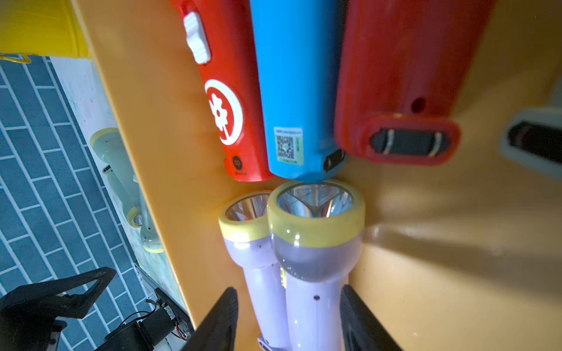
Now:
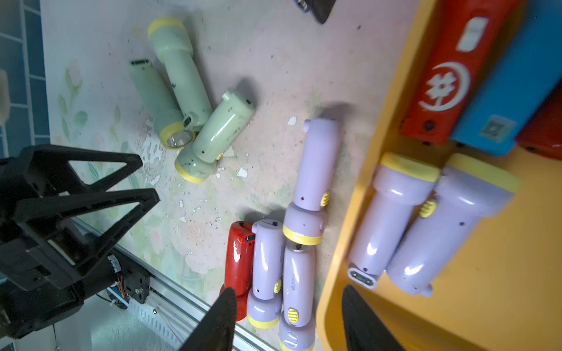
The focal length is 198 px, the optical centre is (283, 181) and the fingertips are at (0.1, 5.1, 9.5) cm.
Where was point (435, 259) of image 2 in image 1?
[313, 342]
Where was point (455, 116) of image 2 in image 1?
[261, 139]
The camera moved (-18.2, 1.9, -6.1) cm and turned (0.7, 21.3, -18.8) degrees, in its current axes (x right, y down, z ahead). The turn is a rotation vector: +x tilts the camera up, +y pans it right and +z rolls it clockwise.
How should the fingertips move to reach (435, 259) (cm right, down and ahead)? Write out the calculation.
Match in image 1: (313, 342)
Lens distortion: small
With the camera's turn undone = (313, 342) rotated by (-0.7, -21.3, 18.8) degrees = (181, 345)
Parallax in x = 181 − 435 = -254 px
Pixels from centre = 181 − 283 = -102 px
Depth = (focal length × move right − pixels from centre × move ahead) / parallax = (198 × (-18.2) − (-102) × (-6.1)) / (-254) = (-3603.6 − 622.2) / (-254) = -4225.8 / (-254) = 16.6 cm
Right of the camera ≈ 12.8 cm
Down from the camera ≈ 6.1 cm
From the fingertips = (right, down, depth) − fingertips = (12.8, 6.1, 16.6) − (0.1, 5.1, 9.5) = (12.7, 1.0, 7.1) cm
If I closed now, would that point be between the fingertips? no
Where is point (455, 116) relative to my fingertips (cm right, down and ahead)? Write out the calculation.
Match in image 1: (261, 139)
Lens distortion: small
With the camera's turn undone = (261, 139) rotated by (-0.7, -21.3, 18.8) degrees = (198, 119)
Parallax in x = 198 − 455 = -257 px
Pixels from centre = 198 − 283 = -85 px
Depth = (focal length × move right − pixels from centre × move ahead) / parallax = (198 × (-18.2) − (-85) × (-6.1)) / (-257) = (-3603.6 − 518.5) / (-257) = -4122.1 / (-257) = 16.0 cm
Right of the camera ≈ 14.0 cm
Down from the camera ≈ -5.0 cm
From the fingertips = (right, down, depth) − fingertips = (14.0, -5.0, 16.0) − (0.1, 5.1, 9.5) = (13.9, -10.1, 6.5) cm
If I closed now, would that point be between the fingertips? no
